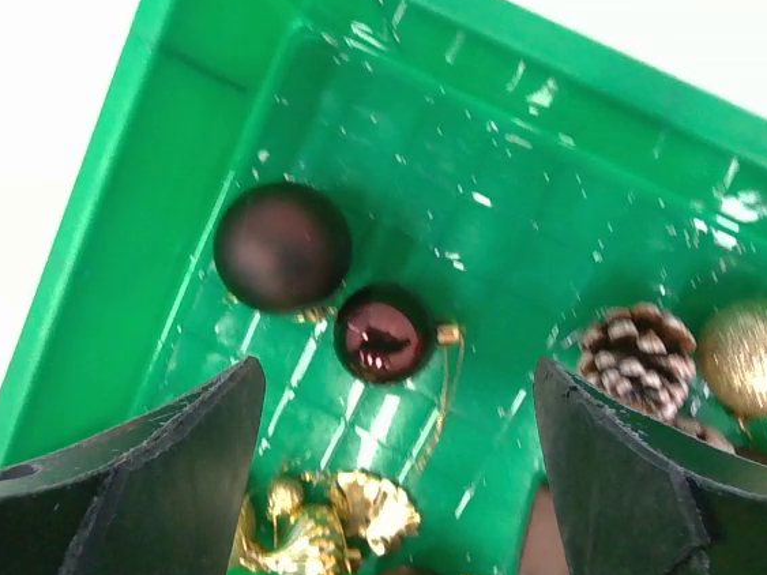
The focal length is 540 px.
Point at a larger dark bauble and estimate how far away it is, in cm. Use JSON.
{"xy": [281, 245], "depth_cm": 16.9}
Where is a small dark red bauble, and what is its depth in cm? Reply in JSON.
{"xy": [383, 334], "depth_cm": 17.7}
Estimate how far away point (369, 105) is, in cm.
19.8
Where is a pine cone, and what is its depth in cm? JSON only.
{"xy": [638, 353], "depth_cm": 16.8}
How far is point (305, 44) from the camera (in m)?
0.20
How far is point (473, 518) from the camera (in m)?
0.21
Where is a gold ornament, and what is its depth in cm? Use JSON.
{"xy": [318, 527], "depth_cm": 20.1}
